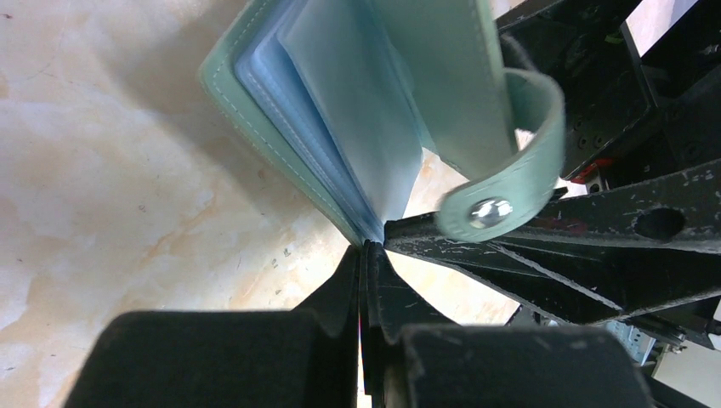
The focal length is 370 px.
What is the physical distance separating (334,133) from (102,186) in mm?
71

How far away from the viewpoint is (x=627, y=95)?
0.433 feet

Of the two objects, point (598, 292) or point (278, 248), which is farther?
point (278, 248)

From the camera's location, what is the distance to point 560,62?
0.481ft

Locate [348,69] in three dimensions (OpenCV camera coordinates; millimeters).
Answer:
(-6, -45, 122)

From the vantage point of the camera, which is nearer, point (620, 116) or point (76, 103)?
point (76, 103)

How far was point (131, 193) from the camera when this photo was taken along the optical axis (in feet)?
0.37

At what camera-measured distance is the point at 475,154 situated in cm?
13.6

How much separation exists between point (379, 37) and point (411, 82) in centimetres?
2.0

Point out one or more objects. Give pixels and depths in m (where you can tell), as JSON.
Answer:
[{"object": "blue-grey clear sleeves", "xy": [340, 127]}, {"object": "holder", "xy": [256, 102], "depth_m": 0.097}]

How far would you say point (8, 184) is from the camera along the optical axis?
0.09 m

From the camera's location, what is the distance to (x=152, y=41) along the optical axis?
4.15 inches

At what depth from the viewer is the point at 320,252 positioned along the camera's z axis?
0.580ft

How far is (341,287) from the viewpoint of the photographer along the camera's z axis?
3.84 inches

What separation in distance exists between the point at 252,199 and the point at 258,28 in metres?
0.07

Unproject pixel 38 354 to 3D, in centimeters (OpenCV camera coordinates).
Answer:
(-9.9, 4.6, 11.0)

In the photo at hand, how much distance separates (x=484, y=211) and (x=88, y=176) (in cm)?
11.1
